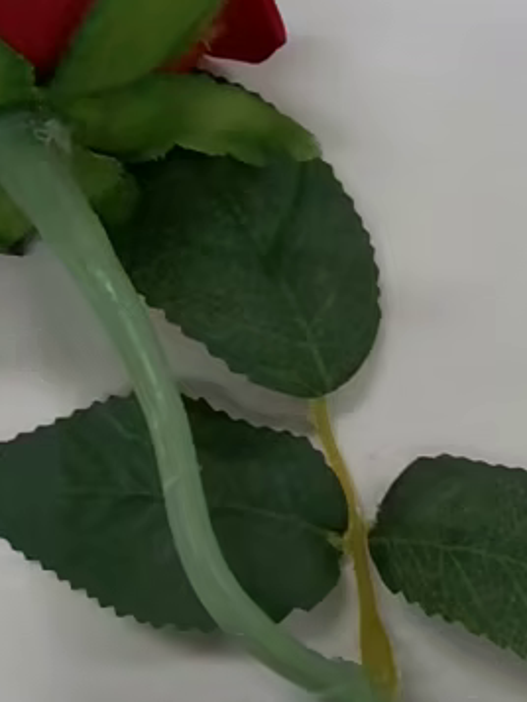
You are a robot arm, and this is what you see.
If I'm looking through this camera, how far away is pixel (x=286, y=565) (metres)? Roughly 0.105 metres.
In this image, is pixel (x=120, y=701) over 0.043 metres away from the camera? Yes.
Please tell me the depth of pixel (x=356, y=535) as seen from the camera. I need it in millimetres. Roughly 111 millimetres.
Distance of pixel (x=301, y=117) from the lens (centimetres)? Roughly 13.7 centimetres.
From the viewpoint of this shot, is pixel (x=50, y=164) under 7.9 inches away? Yes.
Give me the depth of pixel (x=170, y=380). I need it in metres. Roughly 0.094 metres.
